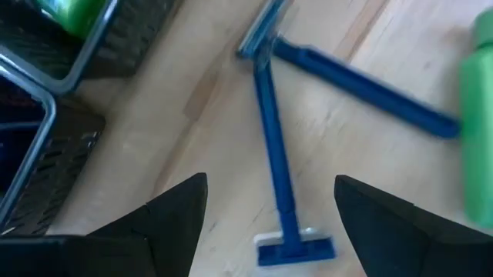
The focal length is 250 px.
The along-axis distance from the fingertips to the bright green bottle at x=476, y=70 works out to 2.0 cm.
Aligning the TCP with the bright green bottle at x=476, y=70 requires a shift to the right.
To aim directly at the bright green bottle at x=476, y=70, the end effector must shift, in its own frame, up.
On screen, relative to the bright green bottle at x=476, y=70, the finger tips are lower.
